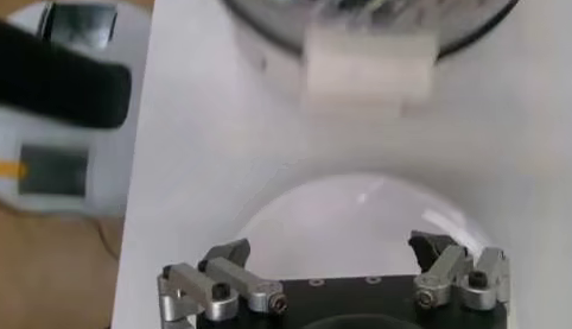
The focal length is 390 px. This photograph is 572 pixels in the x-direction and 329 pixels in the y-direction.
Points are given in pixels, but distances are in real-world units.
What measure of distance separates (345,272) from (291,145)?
0.15 metres

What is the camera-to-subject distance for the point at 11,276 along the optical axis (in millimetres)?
1178

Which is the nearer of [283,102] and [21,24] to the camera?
[283,102]

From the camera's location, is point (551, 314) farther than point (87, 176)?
No

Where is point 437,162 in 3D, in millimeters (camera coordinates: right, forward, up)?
(171, 431, 3)

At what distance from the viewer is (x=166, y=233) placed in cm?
42.3

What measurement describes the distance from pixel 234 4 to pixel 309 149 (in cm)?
19.1

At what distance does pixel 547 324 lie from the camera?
40.1cm

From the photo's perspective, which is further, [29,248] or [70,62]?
[29,248]

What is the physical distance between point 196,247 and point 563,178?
415mm

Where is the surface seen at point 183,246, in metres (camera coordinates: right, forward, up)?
(-0.107, 0.420, -0.086)

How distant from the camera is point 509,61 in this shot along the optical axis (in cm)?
44.6

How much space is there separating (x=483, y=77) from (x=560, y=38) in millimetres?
113

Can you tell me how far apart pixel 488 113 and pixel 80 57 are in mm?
878

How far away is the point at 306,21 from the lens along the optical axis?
0.794 feet

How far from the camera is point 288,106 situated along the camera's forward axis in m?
0.44

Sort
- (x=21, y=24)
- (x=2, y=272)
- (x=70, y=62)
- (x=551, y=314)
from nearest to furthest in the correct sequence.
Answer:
(x=551, y=314) < (x=70, y=62) < (x=21, y=24) < (x=2, y=272)

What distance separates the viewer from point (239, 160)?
0.43 metres

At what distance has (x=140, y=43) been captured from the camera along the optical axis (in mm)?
1039

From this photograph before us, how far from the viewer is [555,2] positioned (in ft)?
1.49

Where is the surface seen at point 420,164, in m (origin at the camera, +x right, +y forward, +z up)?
(0.151, 0.431, 0.000)

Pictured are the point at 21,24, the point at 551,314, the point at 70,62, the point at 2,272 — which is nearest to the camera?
the point at 551,314

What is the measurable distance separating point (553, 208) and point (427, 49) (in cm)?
30.2
